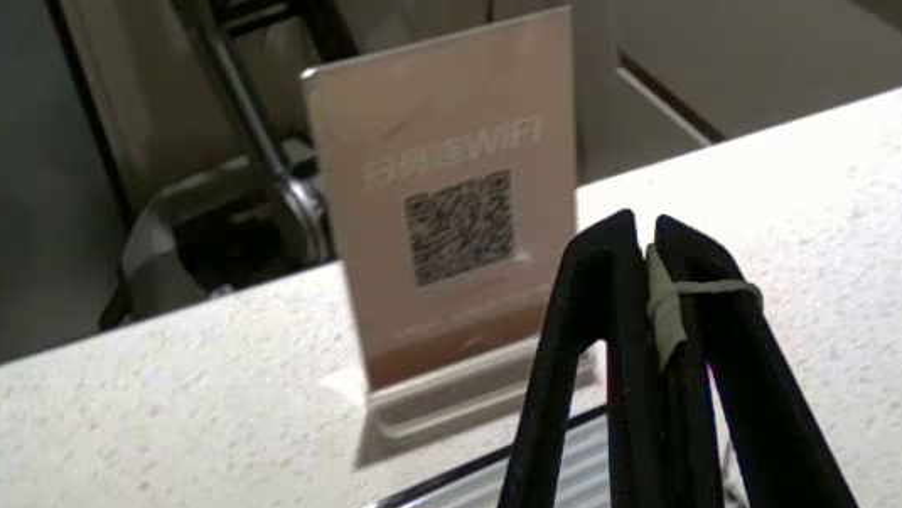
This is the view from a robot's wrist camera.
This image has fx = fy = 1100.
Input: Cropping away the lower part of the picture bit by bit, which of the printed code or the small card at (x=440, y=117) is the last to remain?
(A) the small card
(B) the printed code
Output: (A)
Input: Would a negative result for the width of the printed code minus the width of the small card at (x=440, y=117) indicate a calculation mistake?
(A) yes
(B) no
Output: (B)
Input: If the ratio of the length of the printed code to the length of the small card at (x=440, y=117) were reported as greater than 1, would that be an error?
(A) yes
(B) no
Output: (A)
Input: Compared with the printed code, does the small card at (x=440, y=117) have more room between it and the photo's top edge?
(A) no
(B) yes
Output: (A)
